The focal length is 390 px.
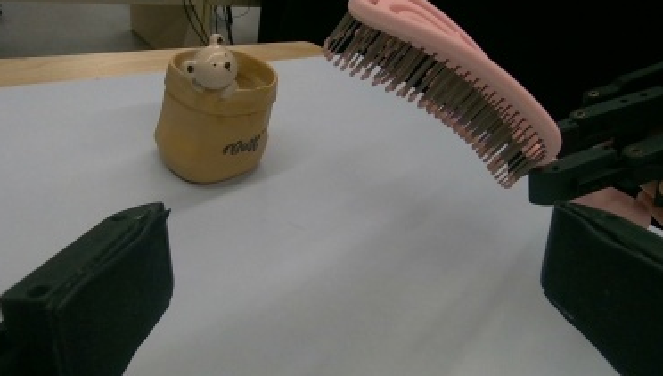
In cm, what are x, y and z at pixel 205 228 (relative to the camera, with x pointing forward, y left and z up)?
(25.6, 8.5, -2.8)

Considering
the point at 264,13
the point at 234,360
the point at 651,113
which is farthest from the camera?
the point at 264,13

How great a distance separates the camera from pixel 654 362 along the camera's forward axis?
2.63 inches

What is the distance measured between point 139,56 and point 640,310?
51.2cm

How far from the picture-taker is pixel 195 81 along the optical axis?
23.8cm

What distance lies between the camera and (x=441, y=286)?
28.0 cm

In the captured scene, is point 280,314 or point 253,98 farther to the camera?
point 253,98

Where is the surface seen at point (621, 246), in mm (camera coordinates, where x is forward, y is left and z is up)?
(73, -53, -11)

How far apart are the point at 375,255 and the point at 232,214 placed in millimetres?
107

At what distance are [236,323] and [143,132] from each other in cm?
19.2

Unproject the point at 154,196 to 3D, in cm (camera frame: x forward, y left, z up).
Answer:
(26.4, 12.4, -0.6)

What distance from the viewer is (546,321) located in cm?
28.3

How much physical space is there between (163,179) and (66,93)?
0.453 feet

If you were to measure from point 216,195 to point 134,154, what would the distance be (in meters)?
0.07

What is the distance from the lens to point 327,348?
0.21 m

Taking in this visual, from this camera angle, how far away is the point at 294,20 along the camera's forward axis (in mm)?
1445

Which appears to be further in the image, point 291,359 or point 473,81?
point 291,359

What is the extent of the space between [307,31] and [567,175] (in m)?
1.44

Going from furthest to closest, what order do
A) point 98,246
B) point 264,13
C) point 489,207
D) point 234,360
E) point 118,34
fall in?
point 118,34
point 264,13
point 489,207
point 234,360
point 98,246

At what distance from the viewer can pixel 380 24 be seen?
0.481 feet

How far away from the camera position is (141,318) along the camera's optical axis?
2.94 inches

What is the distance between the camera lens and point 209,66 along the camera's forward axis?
228 mm

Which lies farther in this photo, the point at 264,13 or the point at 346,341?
the point at 264,13
